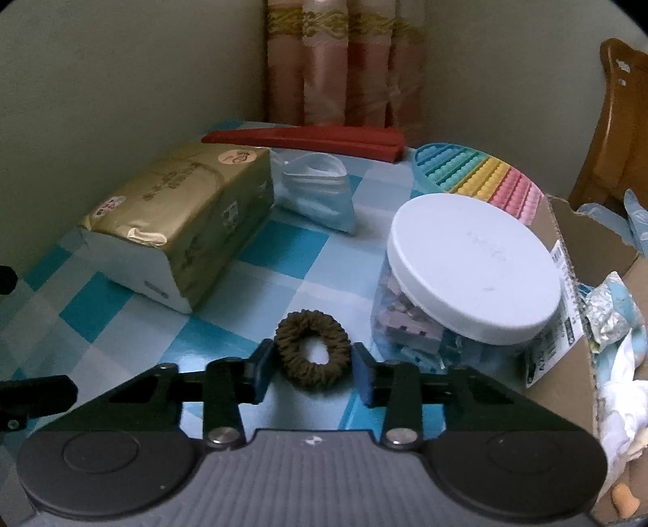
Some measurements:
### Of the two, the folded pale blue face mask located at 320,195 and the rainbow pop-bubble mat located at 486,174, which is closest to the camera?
It's the folded pale blue face mask.

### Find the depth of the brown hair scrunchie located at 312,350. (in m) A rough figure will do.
I'd estimate 0.16m.

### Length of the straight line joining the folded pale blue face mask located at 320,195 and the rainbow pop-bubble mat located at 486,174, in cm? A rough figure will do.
Best guess: 26cm.

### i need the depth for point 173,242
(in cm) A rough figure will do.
Estimated at 15cm.

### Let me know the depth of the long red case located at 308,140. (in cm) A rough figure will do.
Its depth is about 36cm.

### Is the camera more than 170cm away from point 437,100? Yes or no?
No.

